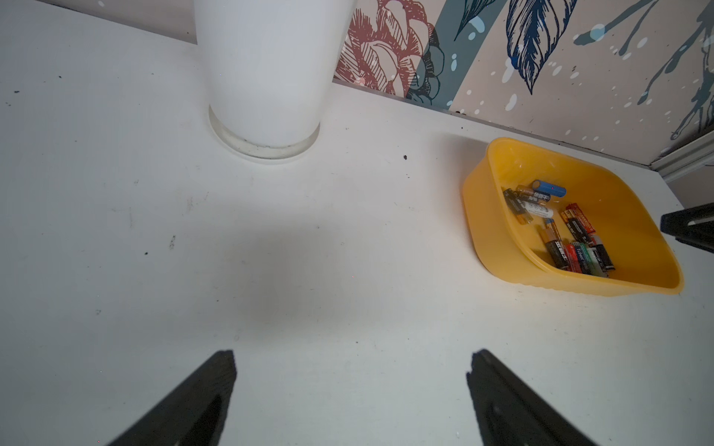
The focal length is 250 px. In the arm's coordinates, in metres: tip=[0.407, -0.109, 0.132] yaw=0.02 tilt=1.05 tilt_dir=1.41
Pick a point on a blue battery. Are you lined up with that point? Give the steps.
Blue battery: pixel (541, 186)
Spot straight below the gripper: (307, 372)
Offset right in the picture ≈ 0.301 m
Offset up in the picture ≈ 0.210 m
Picture right, in the arm's axes = (cos(yaw), sin(yaw)) = (cos(0.02), sin(0.02)) = (1.000, 0.020)
Picture up, in the arm's axes = (-sin(yaw), cos(yaw)) = (-0.020, 1.000)
Move = offset right × picture right + offset up × picture up = 0.301 × (1.000, 0.020) + 0.210 × (-0.020, 1.000) = (0.297, 0.216) m
Goal = tip + move = (0.407, -0.109) + (0.297, 0.216) = (0.704, 0.107) m
Length of the move = √(0.297² + 0.216²) = 0.367 m
Lined up (within 0.02 m)? 0.367 ≥ 0.02, so no
